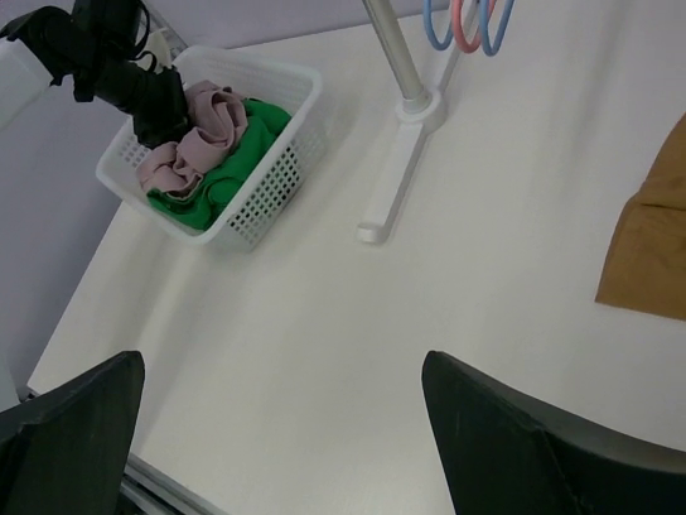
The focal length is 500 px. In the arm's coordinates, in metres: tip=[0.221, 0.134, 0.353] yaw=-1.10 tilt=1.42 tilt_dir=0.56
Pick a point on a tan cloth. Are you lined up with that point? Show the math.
Tan cloth: at (645, 261)
Where the gripper would land, going straight down: (500, 499)
Error right in the picture ≈ 0.156 m
Error up in the picture ≈ 0.172 m
Picture right, in the arm's axes = (cos(yaw), sin(yaw)) = (cos(-1.10), sin(-1.10)) = (0.454, -0.891)
Picture up, in the arm's axes = (-sin(yaw), cos(yaw)) = (0.891, 0.454)
Move = error right * picture right + error up * picture up = 0.156 * (0.454, -0.891) + 0.172 * (0.891, 0.454) = (0.224, -0.061) m
Goal = tip + move = (0.221, 0.134) + (0.224, -0.061) = (0.445, 0.073) m
Distance to move = sqrt(0.224^2 + (-0.061)^2) = 0.232 m
Lined up (within 0.02 m)? 0.232 >= 0.02, so no
